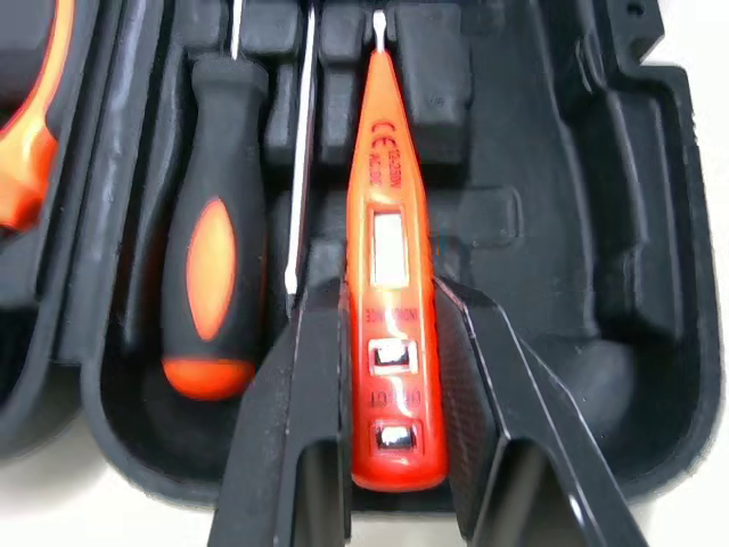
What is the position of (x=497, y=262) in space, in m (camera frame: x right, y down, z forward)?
(0.037, -0.003, 0.125)

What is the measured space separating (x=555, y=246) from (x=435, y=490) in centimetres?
7.6

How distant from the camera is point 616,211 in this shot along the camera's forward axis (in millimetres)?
120

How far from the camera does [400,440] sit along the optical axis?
0.080m

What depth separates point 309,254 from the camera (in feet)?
0.397

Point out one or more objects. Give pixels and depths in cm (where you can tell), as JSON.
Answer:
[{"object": "black-and-orange-handled screwdriver", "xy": [213, 274], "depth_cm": 10.9}, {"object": "open black plastic tool case", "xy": [591, 229], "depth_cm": 12.9}, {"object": "clear window", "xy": [388, 218]}]

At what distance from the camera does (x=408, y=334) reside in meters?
0.088

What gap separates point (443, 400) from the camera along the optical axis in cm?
8.3

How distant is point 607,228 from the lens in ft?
0.403

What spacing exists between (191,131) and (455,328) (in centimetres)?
9.7

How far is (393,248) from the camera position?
0.098m

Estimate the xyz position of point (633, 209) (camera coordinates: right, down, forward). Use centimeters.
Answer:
(6.9, -1.7, 11.5)

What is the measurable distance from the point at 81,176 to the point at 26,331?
4.2 centimetres

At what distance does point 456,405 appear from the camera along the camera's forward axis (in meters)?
0.074

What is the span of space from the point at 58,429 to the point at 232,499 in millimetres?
86
